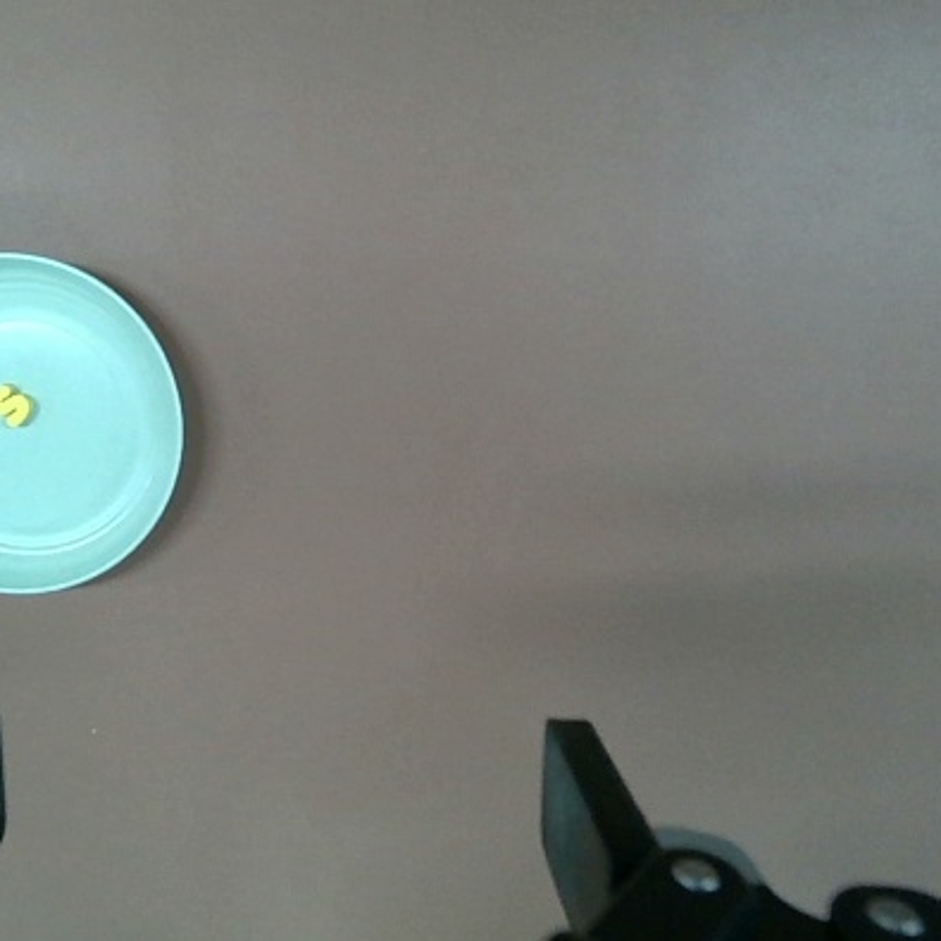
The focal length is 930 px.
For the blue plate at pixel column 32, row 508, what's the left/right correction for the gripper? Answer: 6.7 inches to the left
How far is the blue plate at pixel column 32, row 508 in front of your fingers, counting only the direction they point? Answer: 15.3 inches
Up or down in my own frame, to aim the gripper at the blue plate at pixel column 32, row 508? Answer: down
